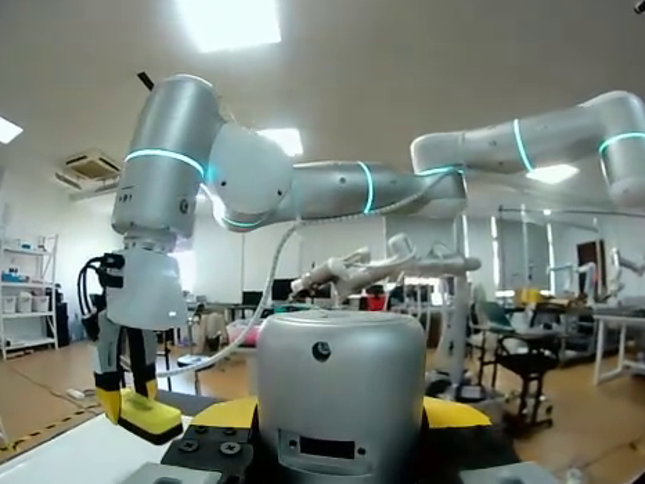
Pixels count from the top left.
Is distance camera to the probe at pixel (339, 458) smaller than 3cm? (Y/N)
N
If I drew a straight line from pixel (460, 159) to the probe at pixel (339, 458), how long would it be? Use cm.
52.9cm
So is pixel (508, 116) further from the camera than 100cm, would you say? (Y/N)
Y
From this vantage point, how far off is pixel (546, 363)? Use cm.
159.0cm
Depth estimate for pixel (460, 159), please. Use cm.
48.1cm
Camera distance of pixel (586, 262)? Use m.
3.794m
